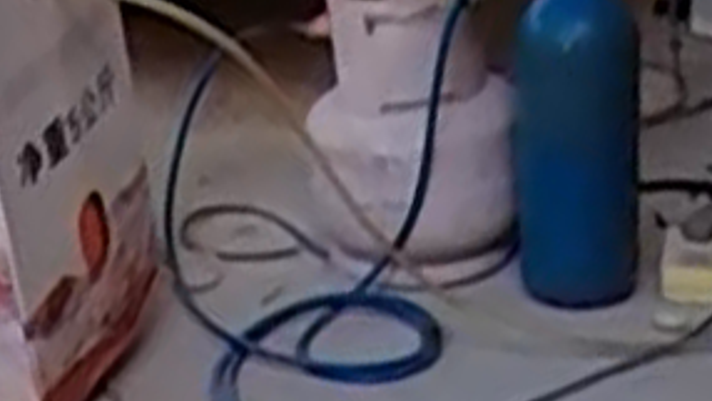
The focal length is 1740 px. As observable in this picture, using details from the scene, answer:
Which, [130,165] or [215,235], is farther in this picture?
[215,235]

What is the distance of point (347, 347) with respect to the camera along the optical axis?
1.423 meters

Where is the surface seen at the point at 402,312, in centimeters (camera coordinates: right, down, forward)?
(3.8, 9.3, 145.5)

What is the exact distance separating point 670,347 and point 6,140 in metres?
0.588

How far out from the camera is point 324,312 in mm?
1483

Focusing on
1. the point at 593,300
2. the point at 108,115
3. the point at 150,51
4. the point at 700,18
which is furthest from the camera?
the point at 700,18

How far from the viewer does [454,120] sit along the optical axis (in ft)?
5.122

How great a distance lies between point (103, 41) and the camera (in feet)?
4.373

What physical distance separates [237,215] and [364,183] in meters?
0.240

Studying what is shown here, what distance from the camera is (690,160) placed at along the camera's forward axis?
1.752 meters

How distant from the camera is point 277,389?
1430mm

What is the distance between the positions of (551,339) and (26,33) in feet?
1.752

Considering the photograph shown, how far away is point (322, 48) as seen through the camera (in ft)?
5.001

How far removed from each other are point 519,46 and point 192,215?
43.4 centimetres

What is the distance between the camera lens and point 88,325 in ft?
4.451

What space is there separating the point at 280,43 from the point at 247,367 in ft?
1.029

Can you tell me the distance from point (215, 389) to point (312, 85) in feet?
0.950

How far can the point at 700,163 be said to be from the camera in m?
1.738

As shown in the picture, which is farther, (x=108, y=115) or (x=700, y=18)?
(x=700, y=18)

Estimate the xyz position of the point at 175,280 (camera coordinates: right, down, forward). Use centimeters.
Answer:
(-16.1, 7.1, 155.4)

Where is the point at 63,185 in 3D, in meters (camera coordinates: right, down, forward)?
(-0.222, -0.011, 1.319)

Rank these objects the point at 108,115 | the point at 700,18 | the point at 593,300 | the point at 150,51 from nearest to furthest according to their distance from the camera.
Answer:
the point at 108,115 < the point at 593,300 < the point at 150,51 < the point at 700,18
